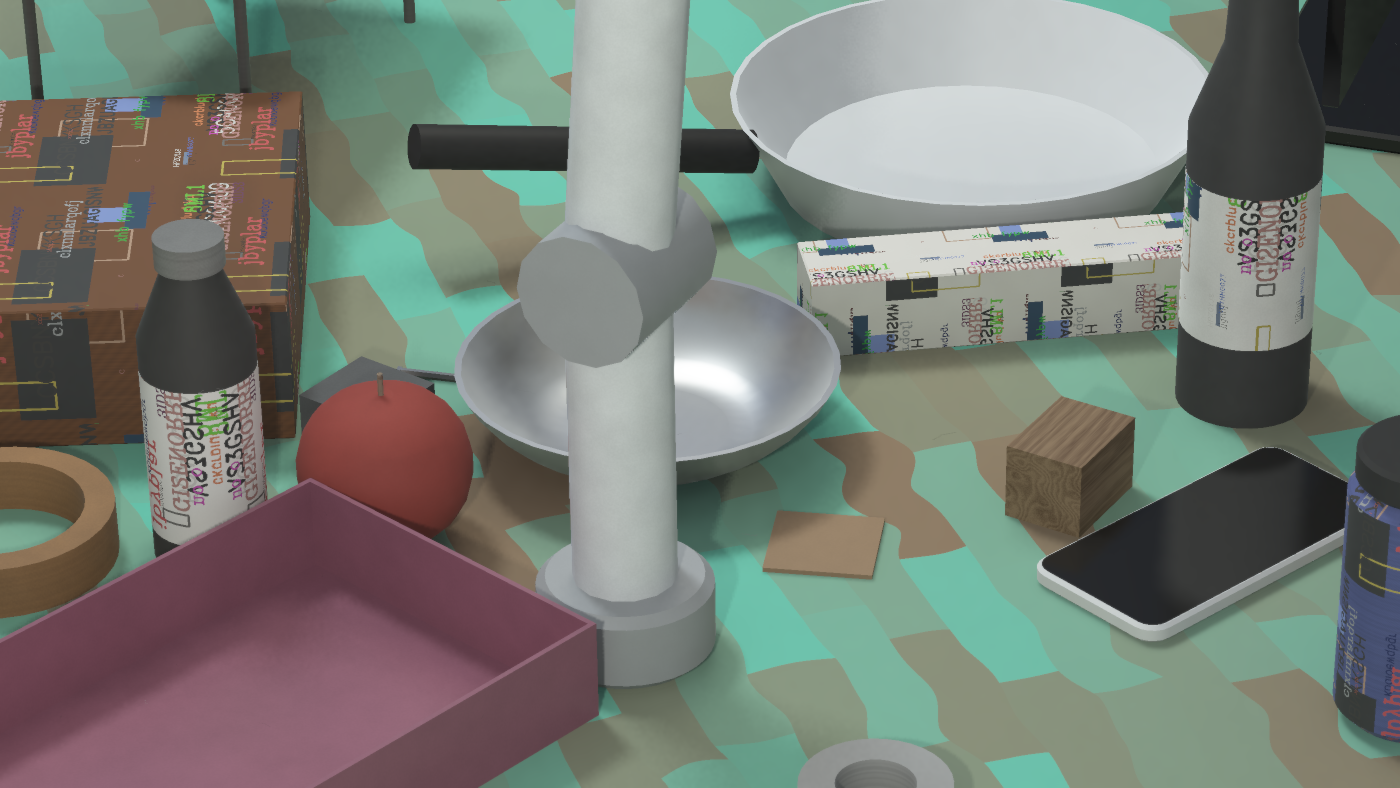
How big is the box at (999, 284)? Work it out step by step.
True span ≈ 17.8 cm
Endpoints: (797, 300), (1180, 270)
Span in the image = sqrt((1180 - 797)^2 + (300 - 270)^2) = 384 px
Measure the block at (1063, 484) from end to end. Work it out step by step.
True span ≈ 5.9 cm
Endpoints: (1051, 528), (1087, 404)
Span in the image = sqrt((1087 - 1051)^2 + (528 - 404)^2) = 129 px
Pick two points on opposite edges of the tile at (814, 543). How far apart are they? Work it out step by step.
True span ≈ 4.7 cm
Endpoints: (769, 540), (878, 548)
Span in the image = sqrt((878 - 769)^2 + (548 - 540)^2) = 109 px
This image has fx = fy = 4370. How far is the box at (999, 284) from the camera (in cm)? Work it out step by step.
Distance from the camera = focal length * true span / span in the image = 4370 * 17.8 / 384 = 202.6 cm
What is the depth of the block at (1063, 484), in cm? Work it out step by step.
Distance from the camera = focal length * true span / span in the image = 4370 * 5.9 / 129 = 199.9 cm
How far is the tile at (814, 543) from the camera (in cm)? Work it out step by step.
Distance from the camera = focal length * true span / span in the image = 4370 * 4.7 / 109 = 188.4 cm
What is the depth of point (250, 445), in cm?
184.2
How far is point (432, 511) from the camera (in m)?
1.847
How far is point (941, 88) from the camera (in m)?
2.254
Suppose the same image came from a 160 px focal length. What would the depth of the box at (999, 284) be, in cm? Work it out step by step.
Distance from the camera = focal length * true span / span in the image = 160 * 17.8 / 384 = 7.4 cm
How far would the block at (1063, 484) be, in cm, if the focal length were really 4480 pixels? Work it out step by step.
Distance from the camera = focal length * true span / span in the image = 4480 * 5.9 / 129 = 204.9 cm
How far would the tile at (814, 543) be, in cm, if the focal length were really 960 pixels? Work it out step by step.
Distance from the camera = focal length * true span / span in the image = 960 * 4.7 / 109 = 41.4 cm
